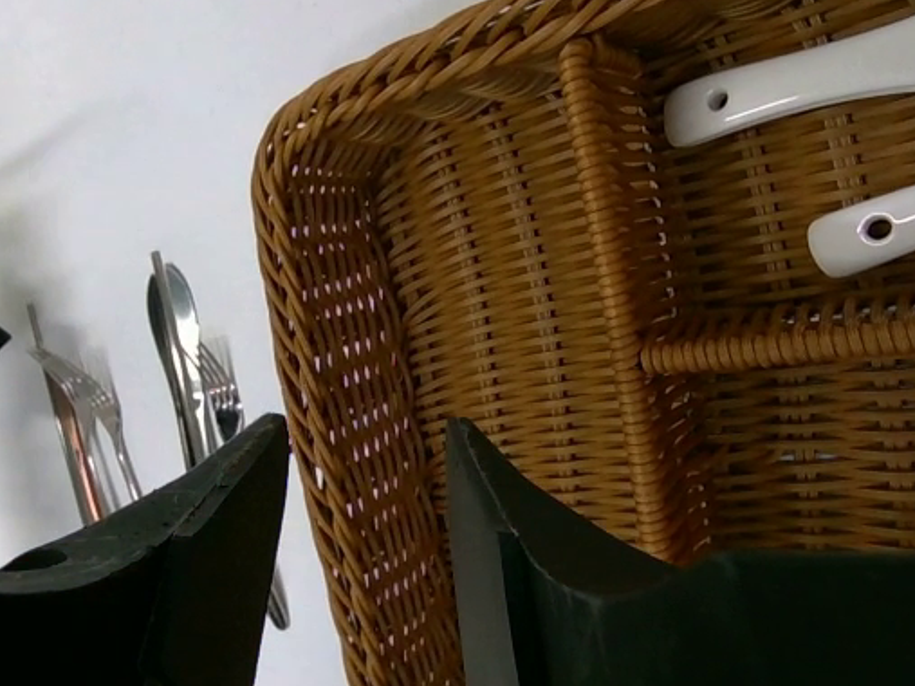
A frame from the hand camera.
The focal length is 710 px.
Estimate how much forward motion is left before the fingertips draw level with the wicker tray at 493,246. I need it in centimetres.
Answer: Around 11.5 cm forward.
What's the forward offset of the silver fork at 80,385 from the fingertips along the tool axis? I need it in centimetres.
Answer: About 19.7 cm along the axis.
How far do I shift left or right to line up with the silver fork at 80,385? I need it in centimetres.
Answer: 20.3 cm to the left.
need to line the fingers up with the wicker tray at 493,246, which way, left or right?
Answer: Right, I think.
